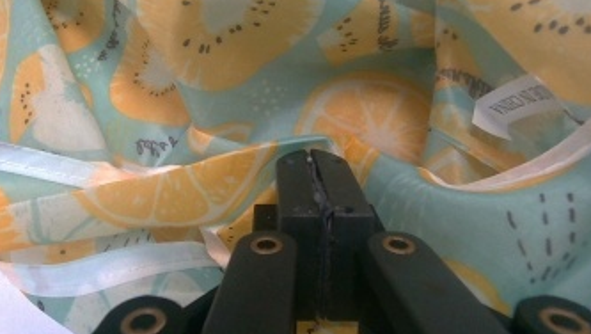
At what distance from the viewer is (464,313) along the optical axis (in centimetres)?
5.5

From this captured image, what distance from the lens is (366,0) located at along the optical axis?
0.100 m

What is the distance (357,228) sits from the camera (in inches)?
2.96

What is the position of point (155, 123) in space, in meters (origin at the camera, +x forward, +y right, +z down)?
(0.125, -0.047, -0.014)

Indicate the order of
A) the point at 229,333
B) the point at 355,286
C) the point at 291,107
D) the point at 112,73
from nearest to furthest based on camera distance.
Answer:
the point at 229,333
the point at 355,286
the point at 291,107
the point at 112,73

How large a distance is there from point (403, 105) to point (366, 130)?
1.5 cm

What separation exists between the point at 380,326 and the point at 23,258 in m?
0.086

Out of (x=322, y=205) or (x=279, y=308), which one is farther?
(x=322, y=205)

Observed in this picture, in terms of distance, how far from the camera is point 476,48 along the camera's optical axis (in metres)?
0.098

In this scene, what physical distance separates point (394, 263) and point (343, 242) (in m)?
0.013

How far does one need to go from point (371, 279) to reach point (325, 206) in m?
0.018

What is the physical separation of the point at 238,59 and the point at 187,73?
0.015 meters

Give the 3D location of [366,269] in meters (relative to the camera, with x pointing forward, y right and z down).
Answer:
(0.069, 0.012, 0.018)

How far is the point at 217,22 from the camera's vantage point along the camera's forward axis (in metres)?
0.095

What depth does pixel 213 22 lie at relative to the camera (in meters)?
0.094

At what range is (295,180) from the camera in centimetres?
8.8

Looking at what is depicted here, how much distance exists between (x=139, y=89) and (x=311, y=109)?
0.242ft

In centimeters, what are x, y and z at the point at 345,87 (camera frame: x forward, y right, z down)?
(10.8, 1.4, -2.2)

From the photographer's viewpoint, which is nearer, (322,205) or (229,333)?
(229,333)

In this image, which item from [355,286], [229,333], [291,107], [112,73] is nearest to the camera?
[229,333]

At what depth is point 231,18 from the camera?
0.096 metres

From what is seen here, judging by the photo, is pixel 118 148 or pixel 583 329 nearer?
pixel 583 329

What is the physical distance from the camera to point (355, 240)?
75mm
